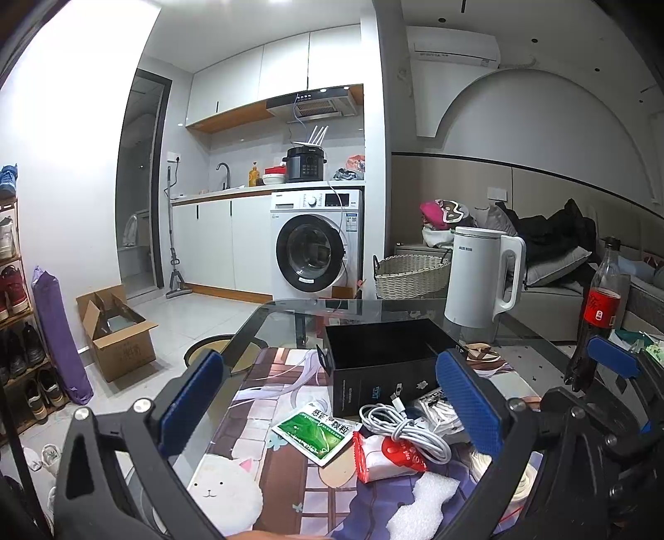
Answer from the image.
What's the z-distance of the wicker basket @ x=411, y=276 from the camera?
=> 1.217 m.
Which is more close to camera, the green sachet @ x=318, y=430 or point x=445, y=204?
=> The green sachet @ x=318, y=430.
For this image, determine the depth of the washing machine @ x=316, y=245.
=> 1.619 m.
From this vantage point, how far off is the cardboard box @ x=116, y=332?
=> 0.811 m.
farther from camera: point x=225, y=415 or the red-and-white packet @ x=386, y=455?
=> Point x=225, y=415.
